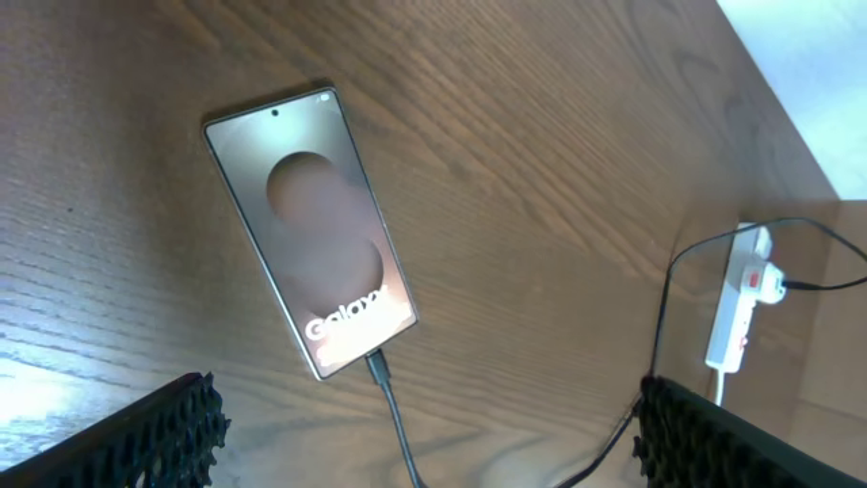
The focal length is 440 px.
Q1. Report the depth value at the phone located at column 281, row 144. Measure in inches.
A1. 9.5 inches

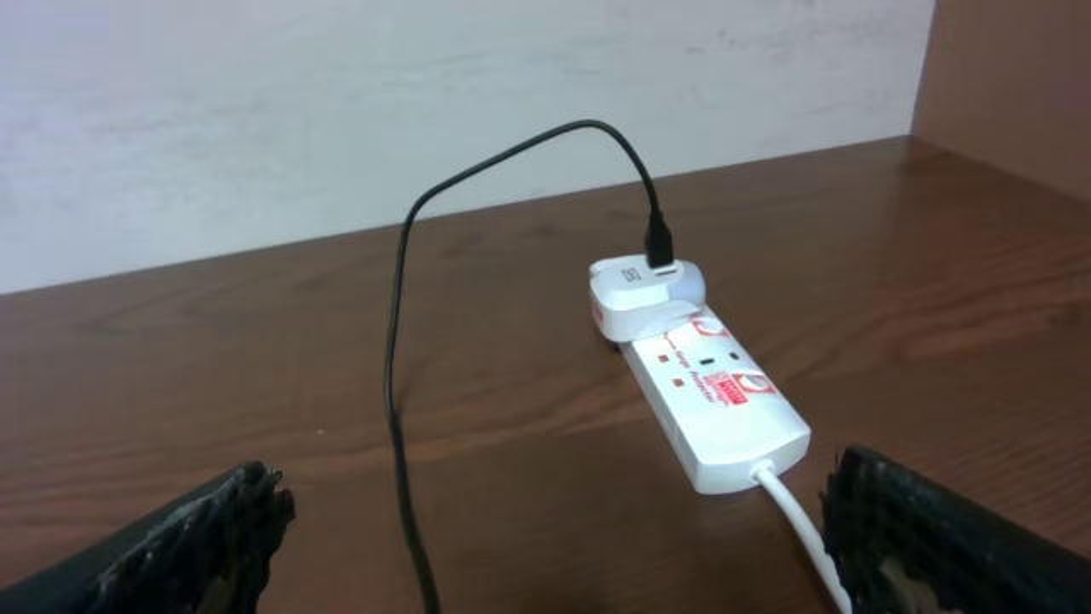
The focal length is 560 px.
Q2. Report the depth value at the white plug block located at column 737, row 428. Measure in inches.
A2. 10.8 inches

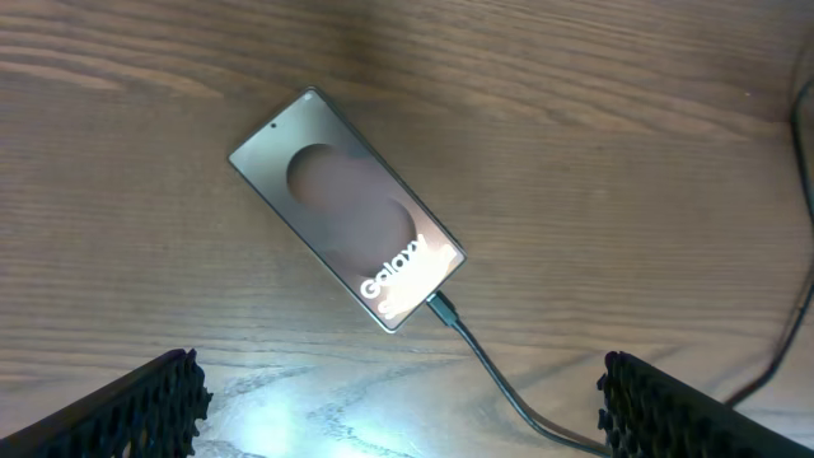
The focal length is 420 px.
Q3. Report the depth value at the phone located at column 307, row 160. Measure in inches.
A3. 10.9 inches

